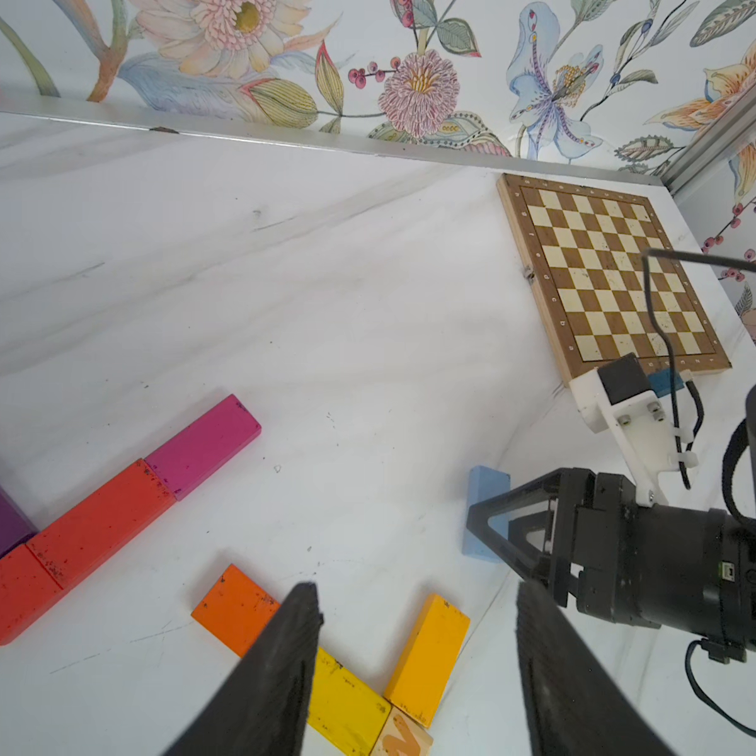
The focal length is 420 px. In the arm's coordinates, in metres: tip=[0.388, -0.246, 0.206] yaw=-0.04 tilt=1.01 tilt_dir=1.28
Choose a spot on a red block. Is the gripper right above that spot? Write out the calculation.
Red block: at (99, 526)
Where the gripper would land: (302, 609)
Offset right in the picture ~ -0.111 m
Offset up in the picture ~ 0.037 m
Picture right, in the arm's axes = (cos(yaw), sin(yaw)) = (cos(-0.04), sin(-0.04)) = (0.999, -0.040)
Picture up, in the arm's axes = (-sin(yaw), cos(yaw)) = (0.040, 0.999)
Move = offset right * picture right + offset up * picture up = -0.111 * (0.999, -0.040) + 0.037 * (0.040, 0.999) = (-0.109, 0.041) m
Target = tip + move = (0.388, -0.246) + (-0.109, 0.041) = (0.279, -0.205) m
Length of the move = sqrt((-0.109)**2 + 0.041**2) = 0.116 m
Lined up (within 0.02 m)? 0.116 >= 0.02, so no
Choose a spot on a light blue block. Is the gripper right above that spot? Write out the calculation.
Light blue block: at (489, 481)
Where the gripper would land: (302, 609)
Offset right in the picture ~ 0.126 m
Offset up in the picture ~ 0.078 m
Picture right, in the arm's axes = (cos(yaw), sin(yaw)) = (cos(-0.04), sin(-0.04)) = (0.999, -0.040)
Picture up, in the arm's axes = (-sin(yaw), cos(yaw)) = (0.040, 0.999)
Move = offset right * picture right + offset up * picture up = 0.126 * (0.999, -0.040) + 0.078 * (0.040, 0.999) = (0.129, 0.073) m
Target = tip + move = (0.388, -0.246) + (0.129, 0.073) = (0.517, -0.173) m
Length of the move = sqrt(0.129**2 + 0.073**2) = 0.148 m
Lined up (within 0.02 m)? 0.148 >= 0.02, so no
